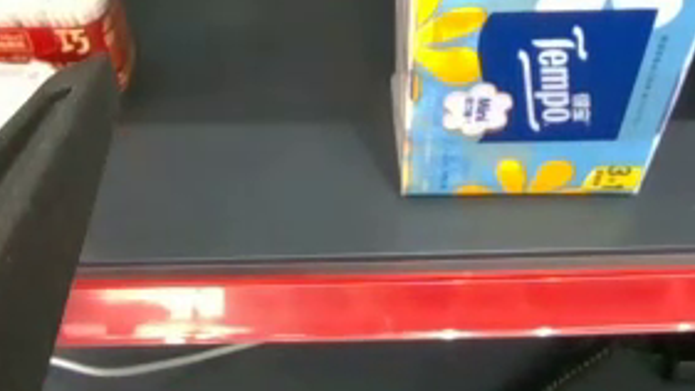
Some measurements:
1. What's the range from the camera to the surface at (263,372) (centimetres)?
roughly 80.0 cm
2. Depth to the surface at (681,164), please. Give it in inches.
roughly 18.6 in
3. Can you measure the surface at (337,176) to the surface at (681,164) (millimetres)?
roughly 200 mm
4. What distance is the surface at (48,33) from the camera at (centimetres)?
roughly 46.8 cm
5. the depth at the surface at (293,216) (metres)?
roughly 0.458 m
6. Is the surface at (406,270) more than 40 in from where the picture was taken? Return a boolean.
false
